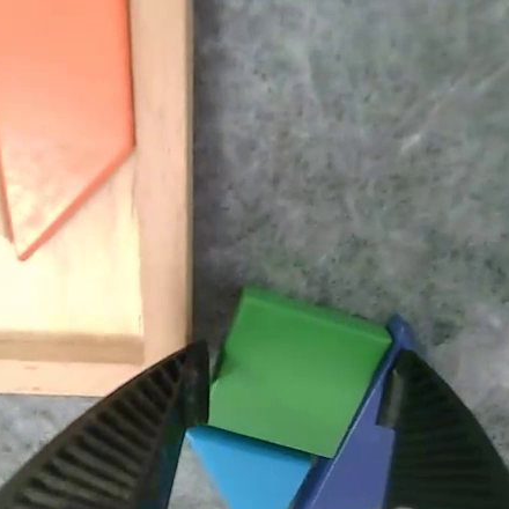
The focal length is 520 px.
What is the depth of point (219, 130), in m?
0.11
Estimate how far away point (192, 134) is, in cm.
10.6
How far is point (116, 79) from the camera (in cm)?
10.1
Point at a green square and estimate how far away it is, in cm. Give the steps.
Pixel: (299, 361)
Opposite edges: (221, 353), (364, 394)
Span in the image = sqrt((364 - 221)^2 + (394 - 353)^2) = 149 px
Actual span: about 3.7 cm
Depth = focal length * actual span / span in the image = 520 * 3.7 / 149 = 12.9 cm
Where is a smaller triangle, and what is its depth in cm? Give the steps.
Pixel: (258, 474)
Opposite edges: (222, 494), (294, 450)
Span in the image = sqrt((294 - 222)^2 + (494 - 450)^2) = 84 px
Actual span: about 2.4 cm
Depth = focal length * actual span / span in the image = 520 * 2.4 / 84 = 14.9 cm
